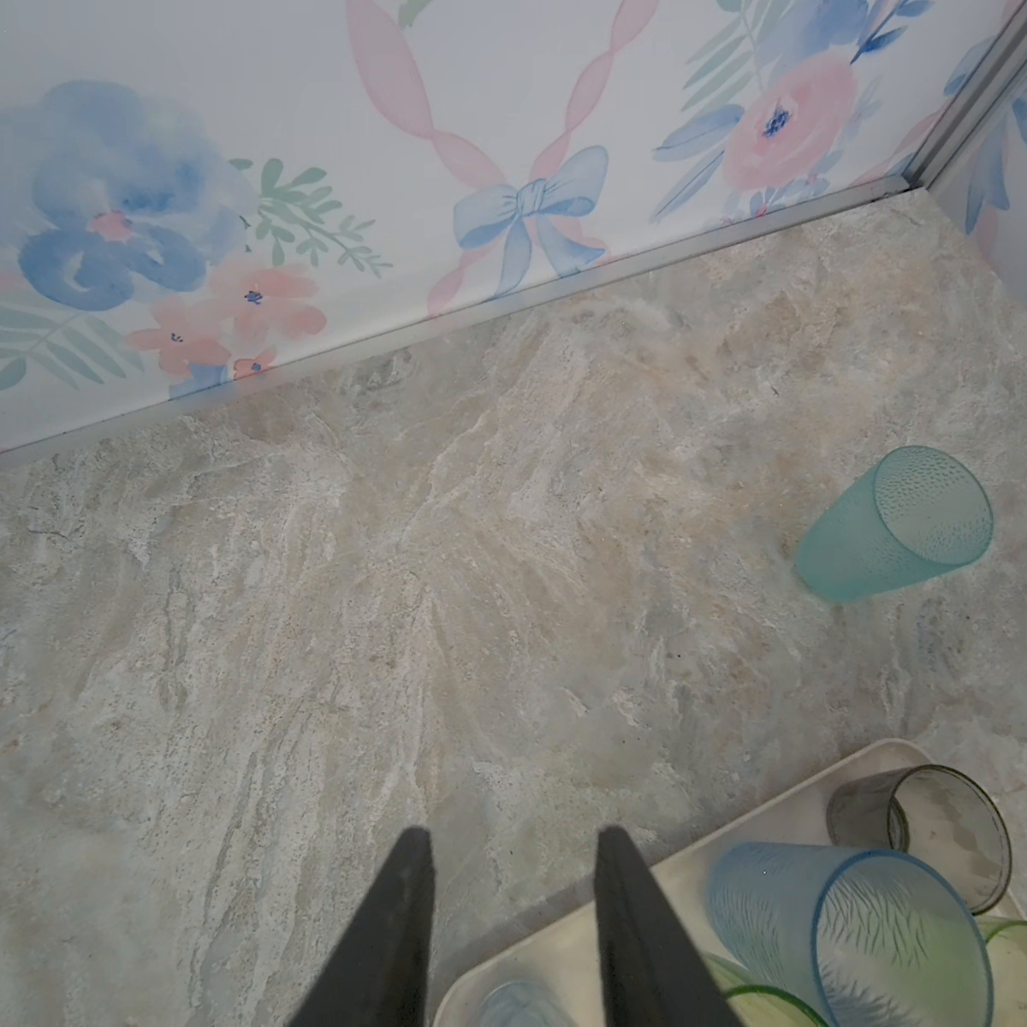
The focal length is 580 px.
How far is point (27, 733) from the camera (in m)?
0.384
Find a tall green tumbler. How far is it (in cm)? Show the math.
Location: (906, 525)
Edge pixels: (869, 470), (910, 584)
Size in the image = sqrt((910 - 869)**2 + (584 - 470)**2) = 121 px
True size ~ 7.5 cm
Depth = focal length * true size / size in the image = 580 * 7.5 / 121 = 36.0 cm
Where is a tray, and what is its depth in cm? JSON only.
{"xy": [553, 957], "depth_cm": 36.1}
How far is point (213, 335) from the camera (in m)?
0.466
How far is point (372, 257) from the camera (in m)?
0.472
